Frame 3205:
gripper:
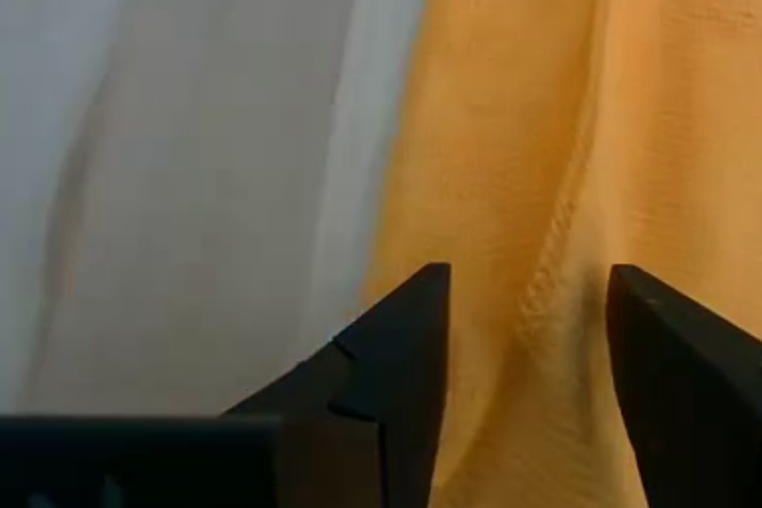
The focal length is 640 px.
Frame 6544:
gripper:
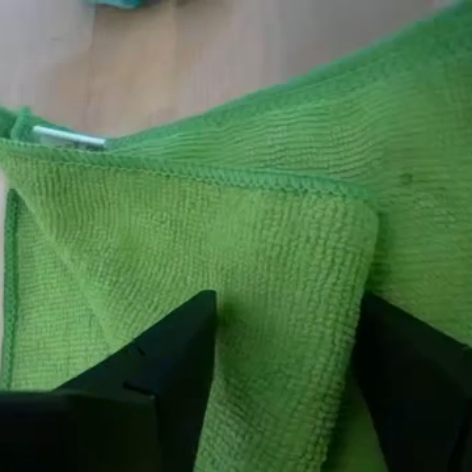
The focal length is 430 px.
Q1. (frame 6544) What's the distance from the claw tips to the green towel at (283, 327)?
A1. 9 millimeters

